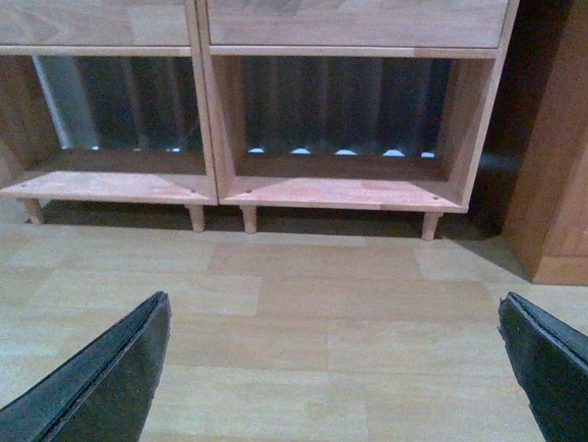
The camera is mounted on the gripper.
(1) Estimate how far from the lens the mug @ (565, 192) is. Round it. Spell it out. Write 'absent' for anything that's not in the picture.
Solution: absent
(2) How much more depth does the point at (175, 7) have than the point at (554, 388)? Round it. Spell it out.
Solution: Twenty-seven inches
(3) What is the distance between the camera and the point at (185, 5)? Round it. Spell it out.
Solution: Thirty inches
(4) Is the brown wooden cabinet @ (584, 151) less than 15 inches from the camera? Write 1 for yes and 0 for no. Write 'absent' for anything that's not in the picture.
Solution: 0
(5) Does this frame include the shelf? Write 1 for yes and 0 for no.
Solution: 1
